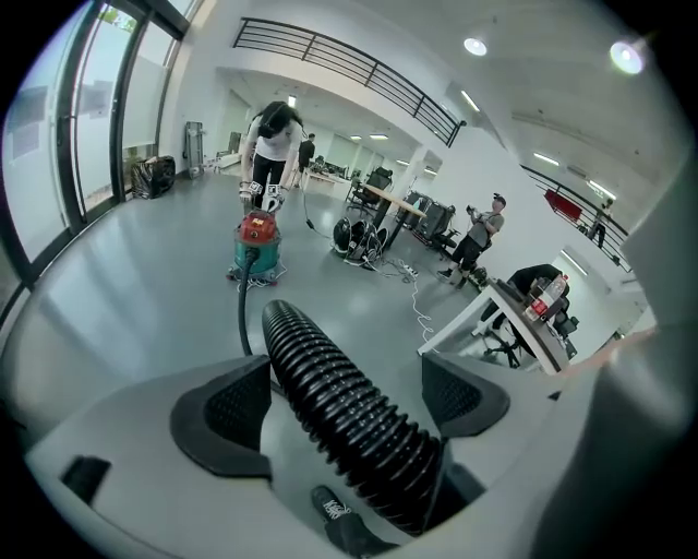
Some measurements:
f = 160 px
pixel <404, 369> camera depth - 40 inches.
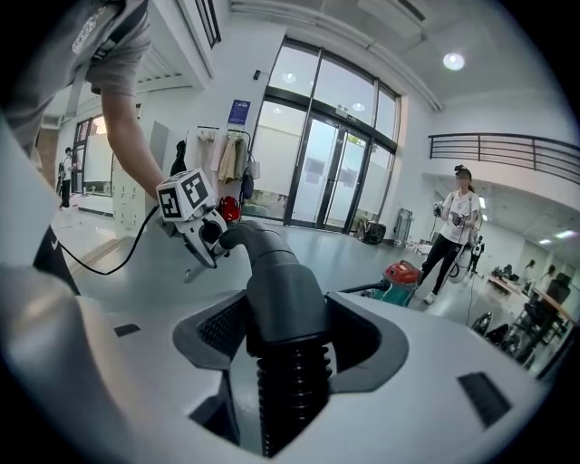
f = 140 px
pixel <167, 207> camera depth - 8 inches.
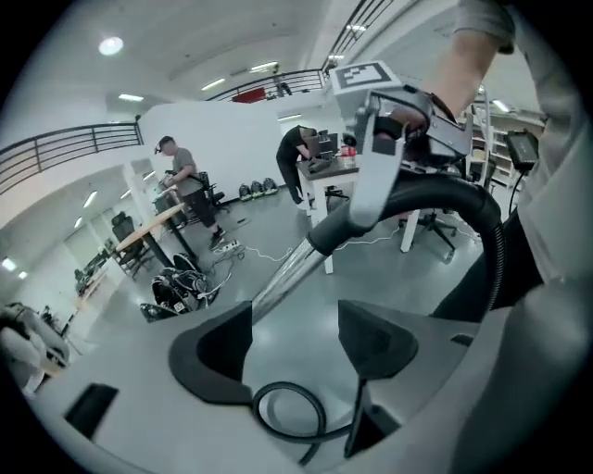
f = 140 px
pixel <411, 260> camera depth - 37 inches.
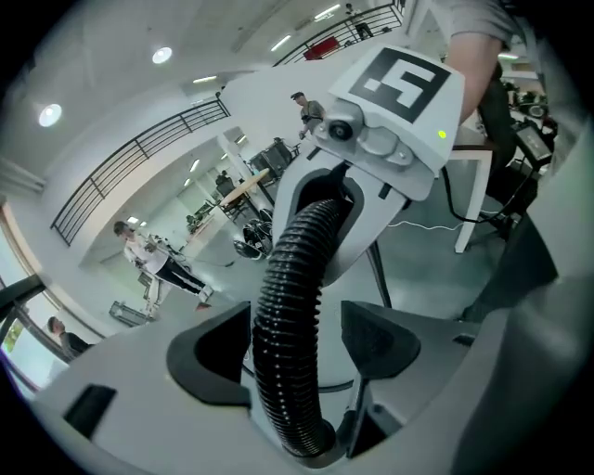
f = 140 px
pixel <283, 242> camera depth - 4 inches.
